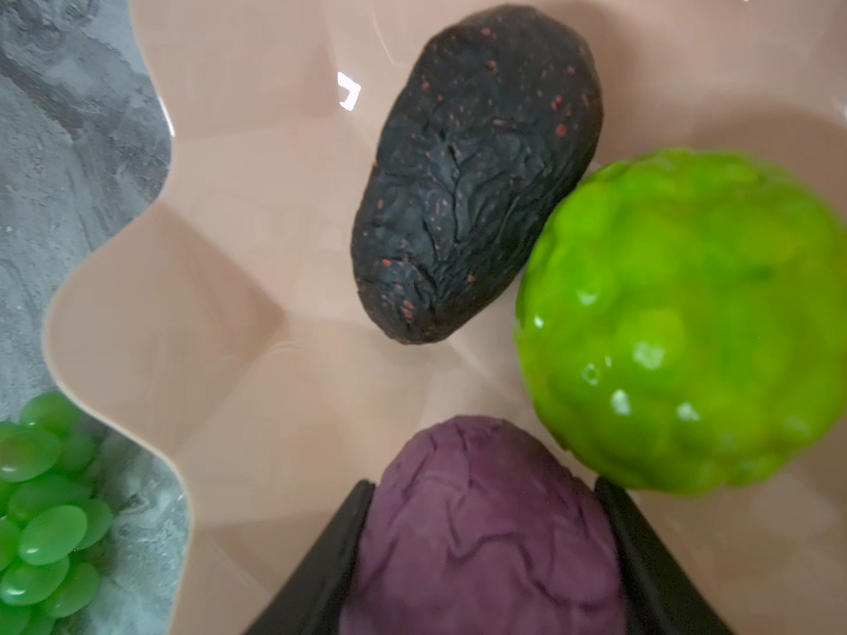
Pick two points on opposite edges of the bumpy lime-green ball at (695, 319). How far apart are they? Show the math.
Actual size ≈ 5.6 cm
Endpoints: (680, 495), (710, 152)
Size in the image = √((710 - 680)² + (495 - 152)²) = 344 px
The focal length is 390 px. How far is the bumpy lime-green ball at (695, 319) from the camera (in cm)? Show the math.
Distance = focal length × actual size / size in the image = 390 × 5.6 / 344 = 6.3 cm
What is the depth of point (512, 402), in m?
0.136
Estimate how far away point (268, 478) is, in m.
0.119
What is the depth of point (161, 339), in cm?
11.7
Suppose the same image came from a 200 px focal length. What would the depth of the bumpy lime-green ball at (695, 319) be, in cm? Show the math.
Distance = focal length × actual size / size in the image = 200 × 5.6 / 344 = 3.3 cm
